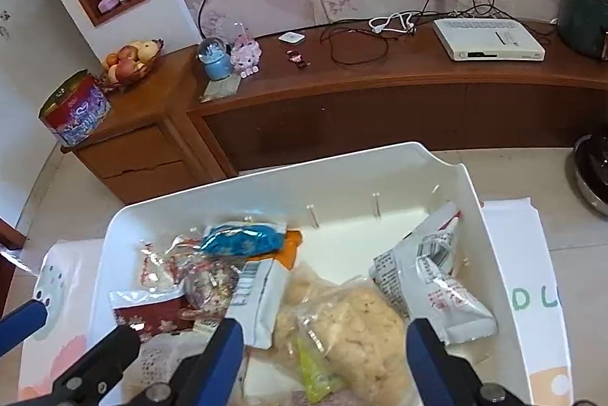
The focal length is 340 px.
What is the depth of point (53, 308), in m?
0.362
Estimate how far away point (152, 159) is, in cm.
104.0
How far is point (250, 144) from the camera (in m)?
1.189
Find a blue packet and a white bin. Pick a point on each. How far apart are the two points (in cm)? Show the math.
Blue packet: at (233, 237), depth ~ 29.0 cm
White bin: at (364, 200), depth ~ 30.5 cm
Difference across the image ~ 11.9 cm
Depth difference = 30.5 - 29.0 = 1.5 cm
Straight-line distance = sqrt(difference across the image**2 + depth difference**2) = sqrt(11.9**2 + 1.5**2) = 12.0 cm
